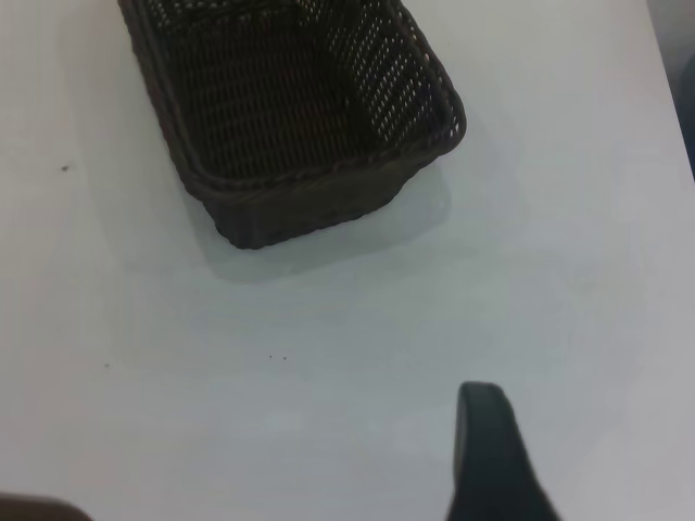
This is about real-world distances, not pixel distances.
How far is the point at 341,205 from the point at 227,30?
0.235 metres

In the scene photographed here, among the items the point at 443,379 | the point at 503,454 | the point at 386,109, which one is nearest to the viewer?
the point at 503,454

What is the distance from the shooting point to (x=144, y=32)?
45.3 cm

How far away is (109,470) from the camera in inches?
16.03

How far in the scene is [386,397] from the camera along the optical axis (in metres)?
0.443

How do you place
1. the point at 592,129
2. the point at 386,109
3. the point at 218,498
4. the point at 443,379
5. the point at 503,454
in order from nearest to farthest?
1. the point at 503,454
2. the point at 218,498
3. the point at 443,379
4. the point at 386,109
5. the point at 592,129

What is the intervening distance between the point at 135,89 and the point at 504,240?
0.334 meters

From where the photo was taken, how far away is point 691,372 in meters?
0.470

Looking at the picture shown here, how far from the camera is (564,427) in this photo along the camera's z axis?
1.450 feet

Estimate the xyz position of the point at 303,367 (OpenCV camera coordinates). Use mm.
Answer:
(-26, 69, 450)

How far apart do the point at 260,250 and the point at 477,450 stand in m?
0.406

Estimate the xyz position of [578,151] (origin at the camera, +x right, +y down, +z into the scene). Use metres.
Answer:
(0.203, -0.098, 0.570)

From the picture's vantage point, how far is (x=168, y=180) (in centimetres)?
52.1

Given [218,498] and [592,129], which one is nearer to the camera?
[218,498]

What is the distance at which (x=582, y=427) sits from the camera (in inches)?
17.44

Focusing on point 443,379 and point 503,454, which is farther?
point 443,379

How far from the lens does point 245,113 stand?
0.546 meters

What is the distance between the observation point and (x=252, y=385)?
441 millimetres

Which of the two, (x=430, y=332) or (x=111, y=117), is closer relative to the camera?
(x=430, y=332)

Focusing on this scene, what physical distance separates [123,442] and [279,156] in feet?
0.796

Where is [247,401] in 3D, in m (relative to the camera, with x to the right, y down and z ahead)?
(-0.062, 0.089, 0.435)

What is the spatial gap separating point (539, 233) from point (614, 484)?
19.2 centimetres

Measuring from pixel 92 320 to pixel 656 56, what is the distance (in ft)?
1.837
